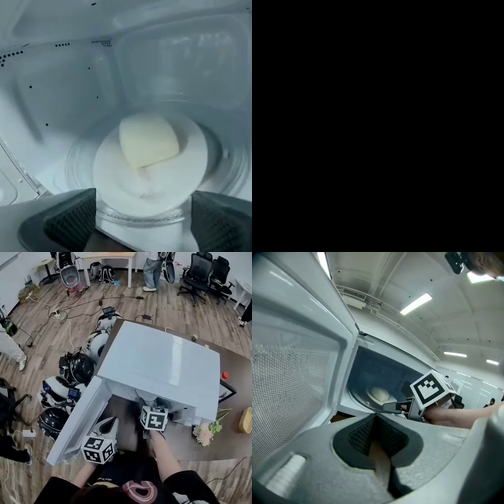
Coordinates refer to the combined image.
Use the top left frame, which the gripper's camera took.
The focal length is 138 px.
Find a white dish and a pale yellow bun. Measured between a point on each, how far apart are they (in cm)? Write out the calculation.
White dish: at (150, 182), depth: about 12.5 cm
Pale yellow bun: at (149, 138), depth: about 13.8 cm
Gap across the image: about 4.1 cm
Depth gap = 13.8 - 12.5 = 1.3 cm
Total distance = sqrt(gap across the image^2 + depth gap^2) = sqrt(4.1^2 + 1.3^2) = 4.3 cm
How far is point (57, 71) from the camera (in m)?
0.199
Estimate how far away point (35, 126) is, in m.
0.175
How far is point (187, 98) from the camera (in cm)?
28.3
